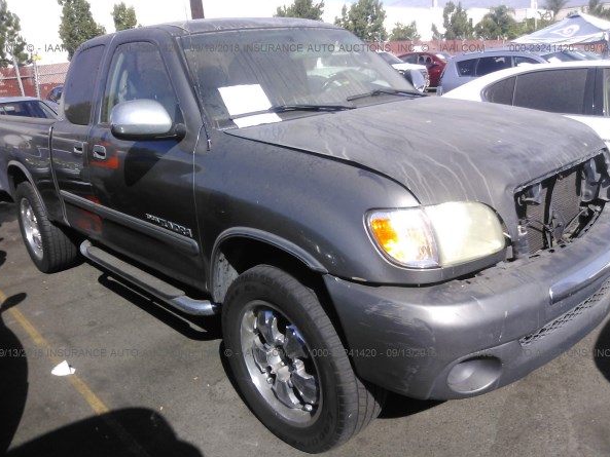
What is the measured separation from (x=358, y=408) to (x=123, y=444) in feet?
4.29

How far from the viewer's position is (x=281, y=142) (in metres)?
2.66

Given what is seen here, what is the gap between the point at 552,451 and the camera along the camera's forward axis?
2604 mm

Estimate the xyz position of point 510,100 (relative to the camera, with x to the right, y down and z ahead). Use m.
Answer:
(2.04, -1.28, 5.57)

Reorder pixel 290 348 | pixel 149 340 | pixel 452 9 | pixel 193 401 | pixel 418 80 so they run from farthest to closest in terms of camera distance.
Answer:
pixel 452 9 > pixel 418 80 > pixel 149 340 > pixel 193 401 > pixel 290 348

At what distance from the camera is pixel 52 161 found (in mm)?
4424

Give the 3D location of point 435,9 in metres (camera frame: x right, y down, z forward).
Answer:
(14.37, -24.09, 61.74)

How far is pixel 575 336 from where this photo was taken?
2515 mm

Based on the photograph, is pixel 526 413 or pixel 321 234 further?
pixel 526 413

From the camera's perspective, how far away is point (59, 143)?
4232 millimetres

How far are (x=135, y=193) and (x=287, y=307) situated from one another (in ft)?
4.77

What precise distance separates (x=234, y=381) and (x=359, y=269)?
1.55 meters

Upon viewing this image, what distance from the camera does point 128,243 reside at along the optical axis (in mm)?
3726

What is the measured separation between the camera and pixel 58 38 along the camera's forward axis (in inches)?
1387

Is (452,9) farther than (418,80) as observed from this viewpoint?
Yes

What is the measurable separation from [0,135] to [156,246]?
3044 mm

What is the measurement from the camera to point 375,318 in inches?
84.2

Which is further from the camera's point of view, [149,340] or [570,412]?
[149,340]

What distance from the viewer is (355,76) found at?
3.74 metres

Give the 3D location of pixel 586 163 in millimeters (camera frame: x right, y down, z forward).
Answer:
(1521, -350, 3030)

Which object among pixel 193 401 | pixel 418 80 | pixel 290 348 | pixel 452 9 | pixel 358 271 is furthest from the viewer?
pixel 452 9

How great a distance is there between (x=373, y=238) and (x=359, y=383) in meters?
0.65

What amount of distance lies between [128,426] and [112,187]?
4.90ft
